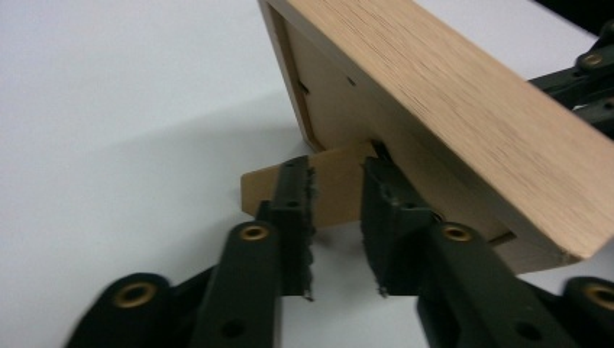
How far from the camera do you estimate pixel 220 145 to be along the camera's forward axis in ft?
0.647

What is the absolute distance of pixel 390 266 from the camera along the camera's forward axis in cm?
7.5

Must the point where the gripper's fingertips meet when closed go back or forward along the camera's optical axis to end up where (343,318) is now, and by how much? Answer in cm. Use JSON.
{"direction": "forward", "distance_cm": 3.7}

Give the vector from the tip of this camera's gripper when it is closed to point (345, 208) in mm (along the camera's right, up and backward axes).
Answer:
(6, -6, -14)

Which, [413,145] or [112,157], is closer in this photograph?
[413,145]

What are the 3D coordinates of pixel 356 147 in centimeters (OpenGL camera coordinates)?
(1.8, 1.0, -11.6)

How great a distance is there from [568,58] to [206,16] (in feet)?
1.276

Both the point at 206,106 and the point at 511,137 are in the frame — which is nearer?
the point at 511,137

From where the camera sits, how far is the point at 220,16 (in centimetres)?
28.1

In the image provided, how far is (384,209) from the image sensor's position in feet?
0.253

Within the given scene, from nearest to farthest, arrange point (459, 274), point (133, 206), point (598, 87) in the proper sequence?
point (459, 274) < point (598, 87) < point (133, 206)

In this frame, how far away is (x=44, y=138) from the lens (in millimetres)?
179

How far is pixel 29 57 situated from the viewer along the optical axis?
0.213 m

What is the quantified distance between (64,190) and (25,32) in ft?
0.488

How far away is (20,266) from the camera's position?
0.140 meters

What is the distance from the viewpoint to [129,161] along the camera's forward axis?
18.0 centimetres

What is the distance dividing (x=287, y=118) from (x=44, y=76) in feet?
0.532

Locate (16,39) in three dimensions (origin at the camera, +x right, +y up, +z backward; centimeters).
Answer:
(-20.5, 9.5, -22.0)

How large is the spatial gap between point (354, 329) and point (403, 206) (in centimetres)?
10.1

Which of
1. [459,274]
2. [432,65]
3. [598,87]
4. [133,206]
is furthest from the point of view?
[133,206]

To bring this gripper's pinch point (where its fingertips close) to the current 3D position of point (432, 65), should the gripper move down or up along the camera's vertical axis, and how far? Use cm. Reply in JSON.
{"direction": "up", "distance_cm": 3.4}

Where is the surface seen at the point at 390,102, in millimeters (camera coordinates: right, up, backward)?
(19, 16, -70)

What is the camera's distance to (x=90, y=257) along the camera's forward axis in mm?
147

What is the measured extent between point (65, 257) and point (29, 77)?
135mm

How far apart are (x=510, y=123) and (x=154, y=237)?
15.6 cm

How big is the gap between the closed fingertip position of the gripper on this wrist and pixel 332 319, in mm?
71

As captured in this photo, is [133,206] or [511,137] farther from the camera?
[133,206]
